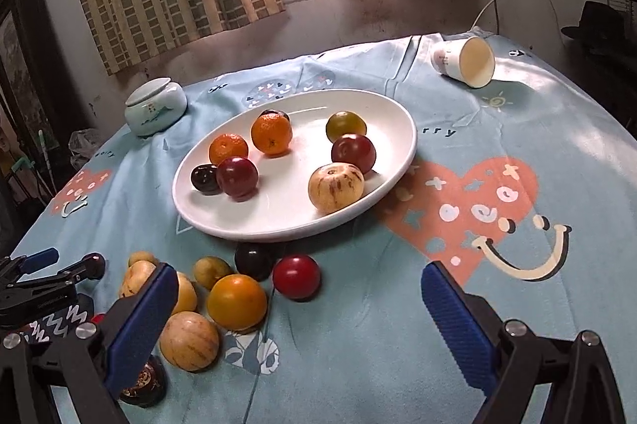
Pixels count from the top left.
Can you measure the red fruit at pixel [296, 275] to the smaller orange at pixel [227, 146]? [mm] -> roughly 187 millimeters
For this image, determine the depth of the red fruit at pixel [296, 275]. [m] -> roughly 0.191 meters
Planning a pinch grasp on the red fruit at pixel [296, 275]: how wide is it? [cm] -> roughly 3.2 centimeters
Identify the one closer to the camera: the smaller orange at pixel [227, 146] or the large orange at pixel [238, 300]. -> the large orange
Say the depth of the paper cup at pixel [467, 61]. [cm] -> roughly 34.4 centimeters
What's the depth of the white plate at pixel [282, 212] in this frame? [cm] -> roughly 26.8 centimeters
